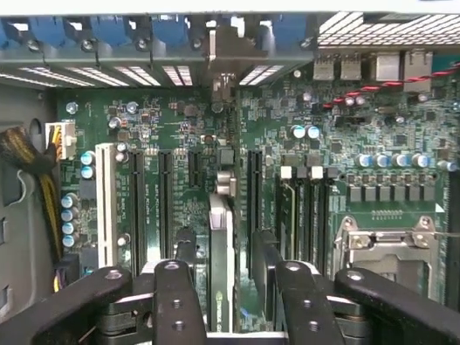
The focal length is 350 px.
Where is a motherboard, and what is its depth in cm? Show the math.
Location: (342, 168)
Edges: (63, 221), (449, 177)
Apparent size = sqrt((449 - 63)^2 + (221 - 177)^2) = 388 px
Real size: about 27.3 cm
Distance = focal length * real size / apparent size = 350 * 27.3 / 388 = 24.6 cm
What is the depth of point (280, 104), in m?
0.239
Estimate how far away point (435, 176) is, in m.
0.242
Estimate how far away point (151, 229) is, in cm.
24.2
